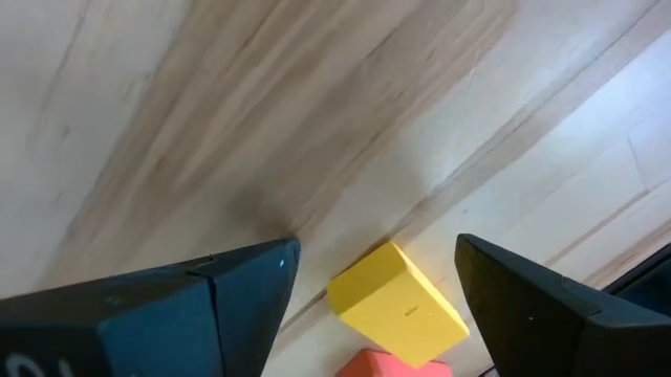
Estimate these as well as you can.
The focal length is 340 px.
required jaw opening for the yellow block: 1.1 inches
